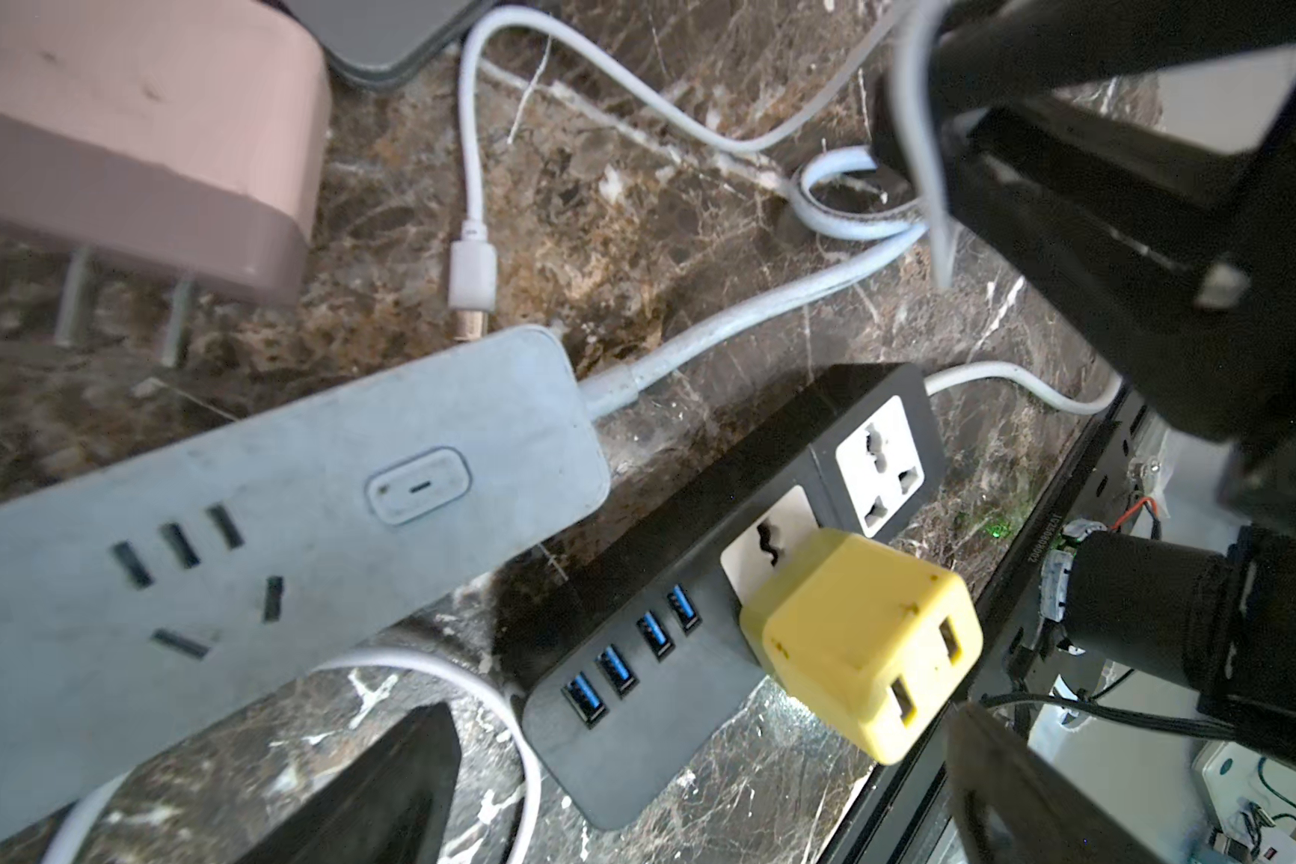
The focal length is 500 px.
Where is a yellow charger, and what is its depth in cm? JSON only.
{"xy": [859, 624], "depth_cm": 11.8}
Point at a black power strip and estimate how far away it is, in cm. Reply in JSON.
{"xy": [659, 678], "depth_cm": 13.0}
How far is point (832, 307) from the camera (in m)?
0.192
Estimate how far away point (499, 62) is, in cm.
12.8
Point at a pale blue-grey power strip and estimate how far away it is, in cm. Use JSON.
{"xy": [186, 574], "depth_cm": 8.4}
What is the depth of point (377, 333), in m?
0.119
